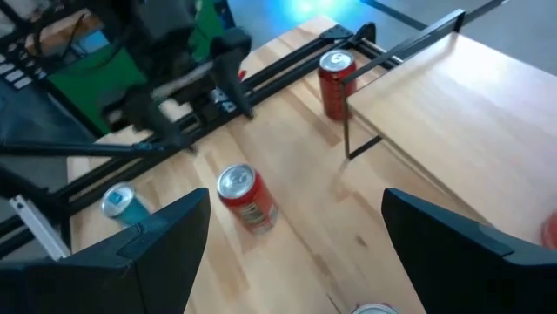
In gripper coordinates, the offset from the fingertips to the red can located at (x=337, y=62) is eighty-six millimetres right, thirty-five millimetres up and three hundred ninety-six millimetres forward.
